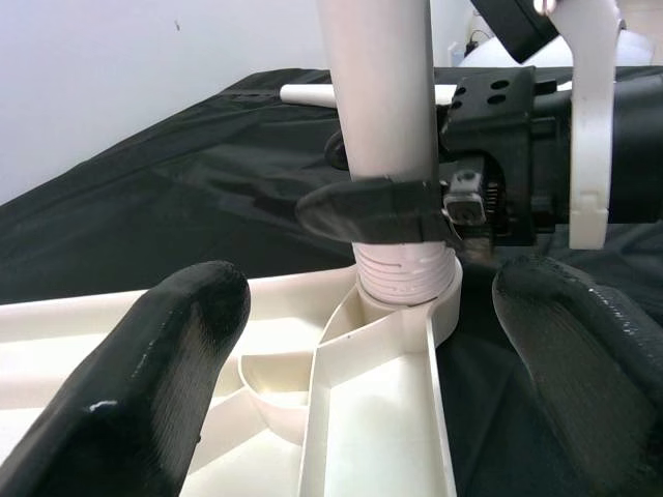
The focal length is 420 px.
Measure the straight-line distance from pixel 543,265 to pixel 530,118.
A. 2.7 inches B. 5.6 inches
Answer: A
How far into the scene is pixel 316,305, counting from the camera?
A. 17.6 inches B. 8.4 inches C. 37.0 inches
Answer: B
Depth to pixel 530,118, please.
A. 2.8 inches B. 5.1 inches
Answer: B
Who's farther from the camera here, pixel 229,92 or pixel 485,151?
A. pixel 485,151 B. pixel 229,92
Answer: B
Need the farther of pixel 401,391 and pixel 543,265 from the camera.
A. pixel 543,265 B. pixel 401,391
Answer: B
